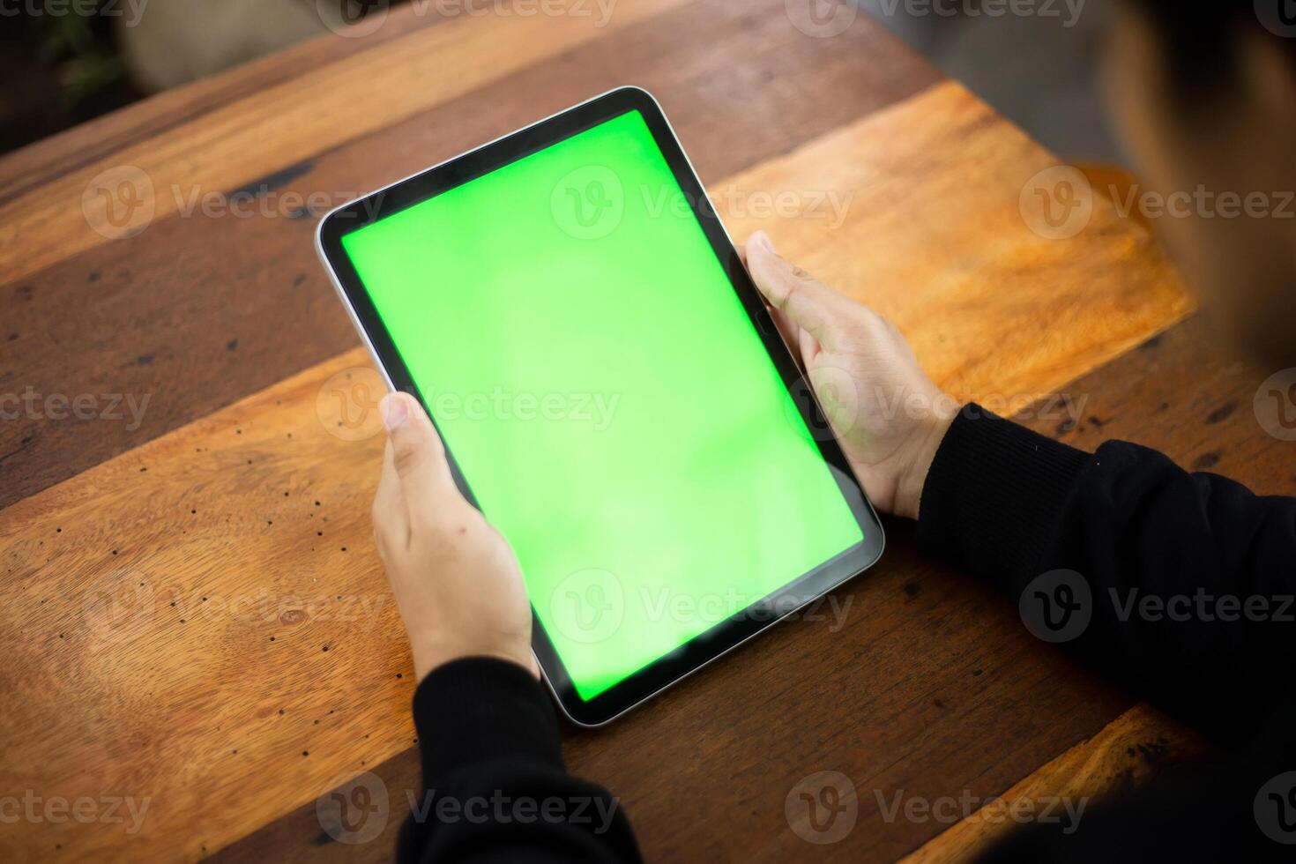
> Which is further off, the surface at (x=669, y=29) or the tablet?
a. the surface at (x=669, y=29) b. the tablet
a
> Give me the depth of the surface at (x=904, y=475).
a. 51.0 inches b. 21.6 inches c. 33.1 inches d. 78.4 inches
b
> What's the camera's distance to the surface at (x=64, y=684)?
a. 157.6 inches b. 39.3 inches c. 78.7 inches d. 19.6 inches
d
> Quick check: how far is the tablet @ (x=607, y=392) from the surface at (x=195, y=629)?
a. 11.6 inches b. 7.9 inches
b
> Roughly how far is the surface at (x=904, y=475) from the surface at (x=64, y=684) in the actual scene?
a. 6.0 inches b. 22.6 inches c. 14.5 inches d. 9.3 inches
c
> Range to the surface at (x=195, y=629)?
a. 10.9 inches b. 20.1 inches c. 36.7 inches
b
